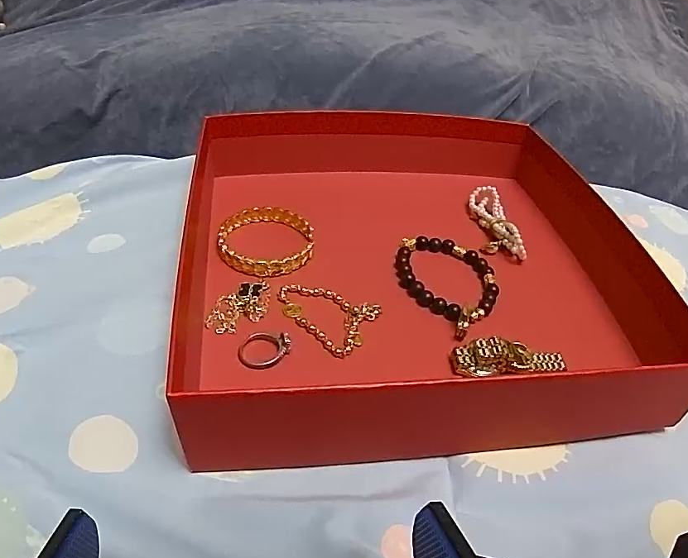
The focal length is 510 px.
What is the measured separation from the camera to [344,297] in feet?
0.885

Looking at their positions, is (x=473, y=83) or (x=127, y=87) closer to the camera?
(x=127, y=87)

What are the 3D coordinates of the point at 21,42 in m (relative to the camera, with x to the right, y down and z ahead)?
(-0.584, -0.501, 0.782)

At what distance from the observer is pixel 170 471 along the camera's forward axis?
0.180 m

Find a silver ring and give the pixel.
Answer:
(264, 350)

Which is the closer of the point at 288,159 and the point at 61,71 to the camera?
the point at 288,159

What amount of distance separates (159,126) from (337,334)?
0.643m

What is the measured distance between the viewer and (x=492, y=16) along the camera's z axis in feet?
3.228

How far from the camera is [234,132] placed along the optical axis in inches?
13.52

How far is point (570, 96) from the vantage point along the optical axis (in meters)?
0.805

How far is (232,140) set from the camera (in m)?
0.347

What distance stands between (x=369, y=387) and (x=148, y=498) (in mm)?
94

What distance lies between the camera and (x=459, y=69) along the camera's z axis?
781 millimetres

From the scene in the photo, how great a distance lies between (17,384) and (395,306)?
0.194 meters

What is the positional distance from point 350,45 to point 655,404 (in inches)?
28.36

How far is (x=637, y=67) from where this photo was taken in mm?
924

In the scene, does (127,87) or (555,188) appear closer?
(555,188)

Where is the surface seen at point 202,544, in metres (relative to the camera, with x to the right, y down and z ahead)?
(-0.049, 0.093, 0.158)
